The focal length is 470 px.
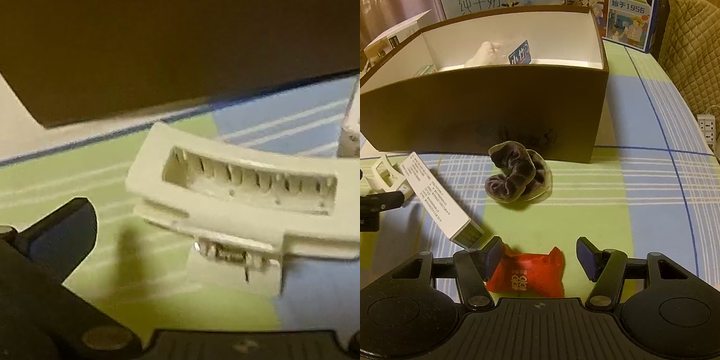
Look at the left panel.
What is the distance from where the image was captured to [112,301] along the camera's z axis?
17.9cm

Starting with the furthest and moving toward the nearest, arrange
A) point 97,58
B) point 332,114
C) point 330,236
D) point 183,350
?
point 332,114, point 97,58, point 330,236, point 183,350

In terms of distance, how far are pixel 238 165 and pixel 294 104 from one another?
55mm

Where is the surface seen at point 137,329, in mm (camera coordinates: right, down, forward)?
(-17, 57, 173)

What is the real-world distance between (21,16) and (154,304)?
0.374ft

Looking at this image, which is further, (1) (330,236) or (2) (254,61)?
(2) (254,61)

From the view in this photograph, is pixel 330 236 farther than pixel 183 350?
Yes

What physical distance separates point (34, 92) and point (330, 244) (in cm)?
13.0

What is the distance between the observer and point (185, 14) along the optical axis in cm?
15.5

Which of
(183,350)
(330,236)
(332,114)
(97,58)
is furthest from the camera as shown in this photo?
(332,114)

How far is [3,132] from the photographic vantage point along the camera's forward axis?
0.220 metres

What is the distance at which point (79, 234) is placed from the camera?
0.440 feet

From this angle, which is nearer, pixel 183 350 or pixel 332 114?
pixel 183 350

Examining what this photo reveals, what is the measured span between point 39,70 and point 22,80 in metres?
0.011

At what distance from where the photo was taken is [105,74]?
7.12 inches

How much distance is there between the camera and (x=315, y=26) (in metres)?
0.168

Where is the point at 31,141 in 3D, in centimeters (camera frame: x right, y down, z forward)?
(-7.1, -1.6, 21.6)

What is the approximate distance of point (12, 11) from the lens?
0.145 metres

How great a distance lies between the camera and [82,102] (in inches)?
7.77

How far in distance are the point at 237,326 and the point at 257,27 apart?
11.0cm

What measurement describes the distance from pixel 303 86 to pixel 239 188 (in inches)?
2.55

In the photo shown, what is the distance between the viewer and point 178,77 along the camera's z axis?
18.8cm

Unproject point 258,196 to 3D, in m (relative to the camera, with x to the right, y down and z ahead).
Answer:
(0.028, 0.006, 0.167)
